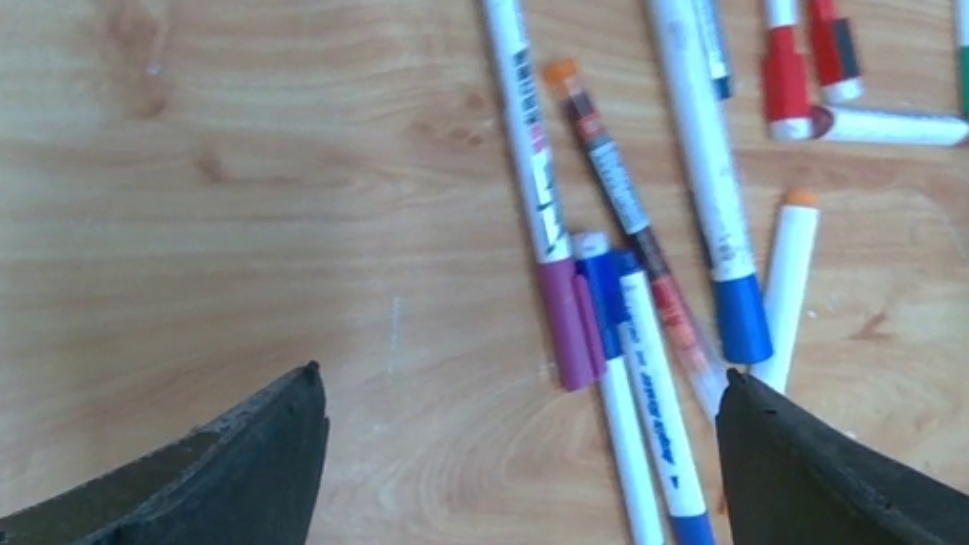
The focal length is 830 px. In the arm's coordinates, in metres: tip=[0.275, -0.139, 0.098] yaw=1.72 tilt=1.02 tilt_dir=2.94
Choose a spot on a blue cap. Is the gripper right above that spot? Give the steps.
Blue cap: at (691, 528)
Spot straight below the gripper: (362, 365)
Error right in the picture ≈ 0.114 m
Error up in the picture ≈ -0.057 m
Picture right, in the arm's axes = (cos(yaw), sin(yaw)) = (cos(1.72), sin(1.72)) = (-0.149, 0.989)
Picture up, in the arm's axes = (-sin(yaw), cos(yaw)) = (-0.989, -0.149)
Move = error right × picture right + error up × picture up = 0.114 × (-0.149, 0.989) + (-0.057) × (-0.989, -0.149) = (0.039, 0.121) m
Target = tip + move = (0.275, -0.139) + (0.039, 0.121) = (0.314, -0.018) m
Length of the move = √(0.039² + 0.121²) = 0.127 m
Lined up (within 0.02 m)? 0.127 ≥ 0.02, so no
